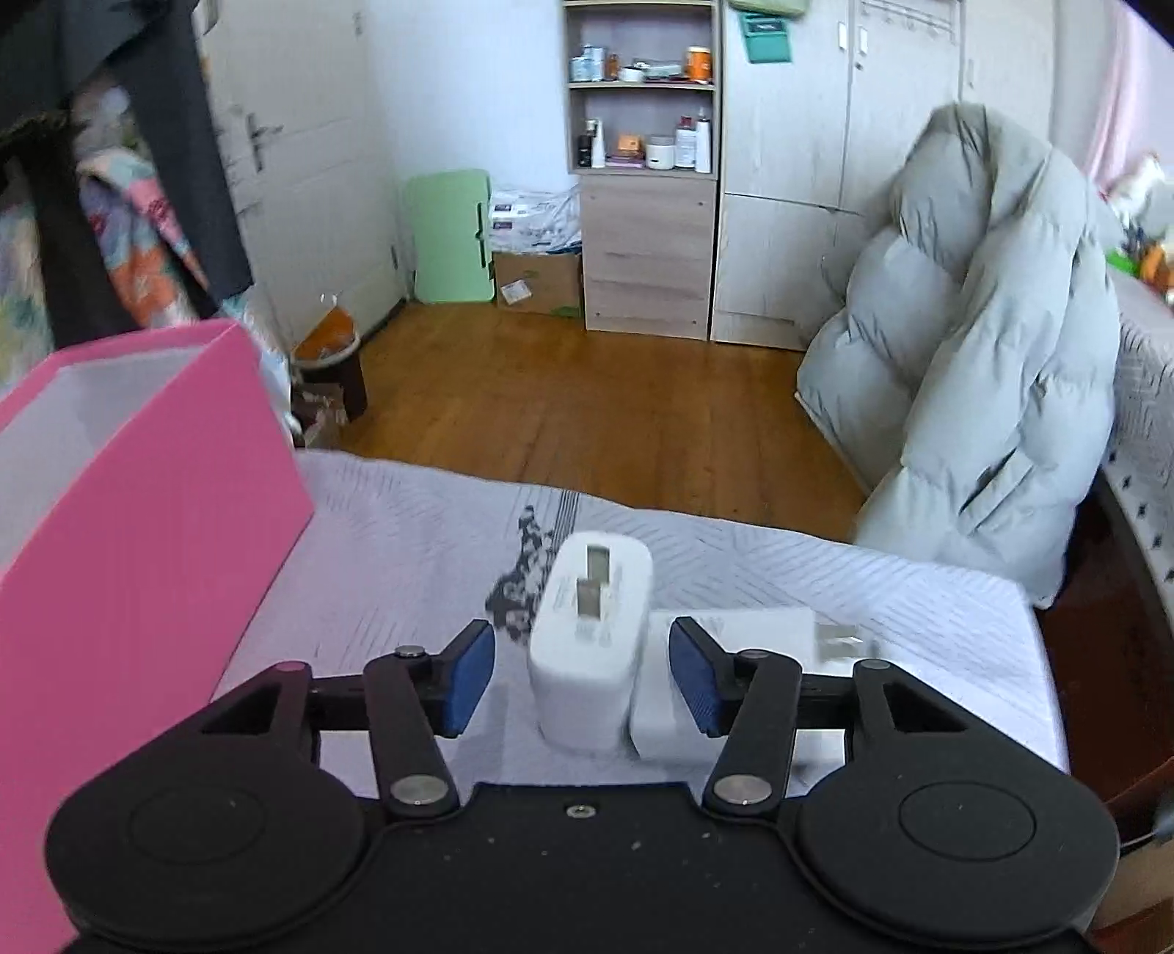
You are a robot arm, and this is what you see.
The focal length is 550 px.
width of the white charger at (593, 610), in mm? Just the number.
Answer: 30
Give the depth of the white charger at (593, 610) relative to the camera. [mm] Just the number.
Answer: 151
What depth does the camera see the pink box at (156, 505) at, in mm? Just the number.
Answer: 152
